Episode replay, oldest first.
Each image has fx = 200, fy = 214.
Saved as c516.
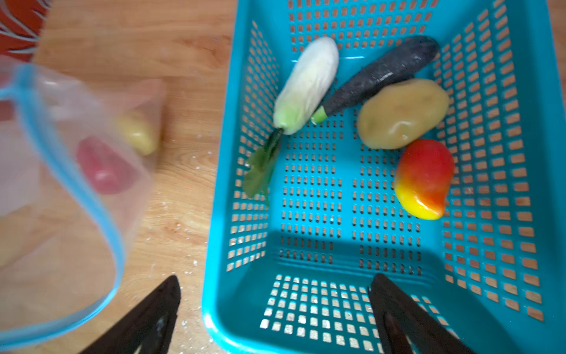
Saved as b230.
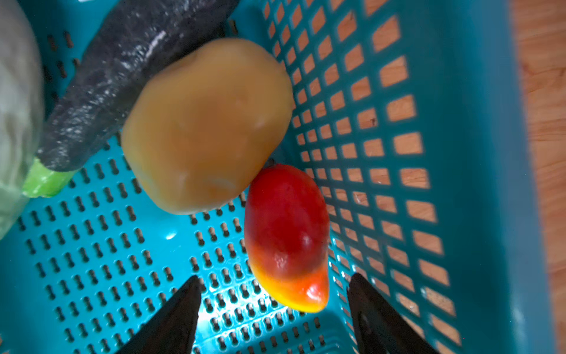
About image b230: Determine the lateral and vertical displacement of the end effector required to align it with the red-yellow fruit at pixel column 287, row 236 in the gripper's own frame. To point right at the red-yellow fruit at pixel column 287, row 236, I need to shift 0.7 cm right and 1.5 cm up.
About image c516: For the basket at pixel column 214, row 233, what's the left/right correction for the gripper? Measured sideways from the fingers, the position of the basket at pixel column 214, row 233 is 5.3 cm left.
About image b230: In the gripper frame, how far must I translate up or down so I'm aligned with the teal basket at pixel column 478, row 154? The up/down offset of the teal basket at pixel column 478, row 154 from the tool axis, in the gripper frame, is 6.9 cm up.
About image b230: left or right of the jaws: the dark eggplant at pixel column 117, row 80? The dark eggplant at pixel column 117, row 80 is positioned to the gripper's left.
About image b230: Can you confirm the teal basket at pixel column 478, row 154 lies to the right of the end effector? Yes.
